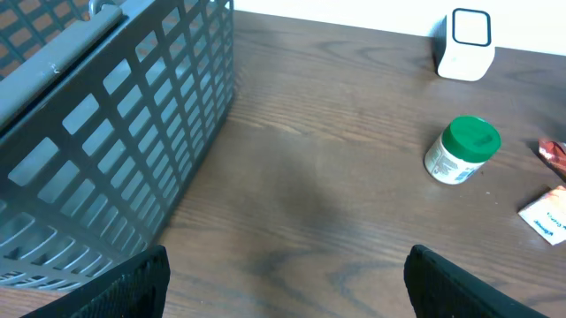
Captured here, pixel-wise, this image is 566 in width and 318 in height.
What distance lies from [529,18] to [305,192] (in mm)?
597

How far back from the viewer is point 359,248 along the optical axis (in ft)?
1.21

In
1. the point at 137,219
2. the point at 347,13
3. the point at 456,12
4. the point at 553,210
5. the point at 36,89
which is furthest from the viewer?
the point at 347,13

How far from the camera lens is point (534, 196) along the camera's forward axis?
419 mm

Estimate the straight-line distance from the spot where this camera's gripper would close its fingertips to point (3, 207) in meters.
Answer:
0.14

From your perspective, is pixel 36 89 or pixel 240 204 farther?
pixel 240 204

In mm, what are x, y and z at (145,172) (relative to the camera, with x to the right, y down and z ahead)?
(-128, 12, 261)

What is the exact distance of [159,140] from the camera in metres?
0.27

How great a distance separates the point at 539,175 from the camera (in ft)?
1.44

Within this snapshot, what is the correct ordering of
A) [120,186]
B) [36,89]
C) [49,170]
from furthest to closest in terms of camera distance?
[120,186] → [49,170] → [36,89]

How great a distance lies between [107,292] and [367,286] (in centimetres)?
33.2

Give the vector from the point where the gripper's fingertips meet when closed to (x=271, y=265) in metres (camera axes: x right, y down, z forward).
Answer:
(-0.017, 0.097, 0.257)

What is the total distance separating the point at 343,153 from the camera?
45.1cm

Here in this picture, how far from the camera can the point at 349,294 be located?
337 millimetres

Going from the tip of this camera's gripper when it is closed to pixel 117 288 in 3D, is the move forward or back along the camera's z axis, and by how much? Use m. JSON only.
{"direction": "back", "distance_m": 0.025}

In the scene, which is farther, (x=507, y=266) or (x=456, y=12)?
(x=456, y=12)

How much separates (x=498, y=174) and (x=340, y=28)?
0.43 m

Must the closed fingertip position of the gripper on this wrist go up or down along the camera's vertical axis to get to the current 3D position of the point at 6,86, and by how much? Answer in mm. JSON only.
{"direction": "up", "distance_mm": 64}

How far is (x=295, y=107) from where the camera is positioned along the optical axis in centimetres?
50.4

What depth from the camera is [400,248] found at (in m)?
0.37

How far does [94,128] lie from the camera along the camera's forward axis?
180 millimetres

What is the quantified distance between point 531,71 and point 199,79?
2.186ft

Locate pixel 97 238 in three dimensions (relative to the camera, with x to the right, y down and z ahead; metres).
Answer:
(-0.148, 0.063, 0.224)

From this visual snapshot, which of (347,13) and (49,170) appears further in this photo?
(347,13)

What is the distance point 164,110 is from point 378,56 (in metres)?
0.49

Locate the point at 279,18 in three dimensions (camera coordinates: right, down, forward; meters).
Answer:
(-0.015, -0.326, 0.665)

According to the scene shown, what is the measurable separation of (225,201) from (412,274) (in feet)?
1.09
